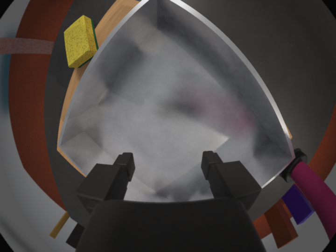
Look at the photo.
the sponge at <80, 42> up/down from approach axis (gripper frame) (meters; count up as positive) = +0.151
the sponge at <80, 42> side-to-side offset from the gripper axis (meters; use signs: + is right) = -0.140
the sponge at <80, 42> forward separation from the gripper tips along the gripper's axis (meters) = 0.076
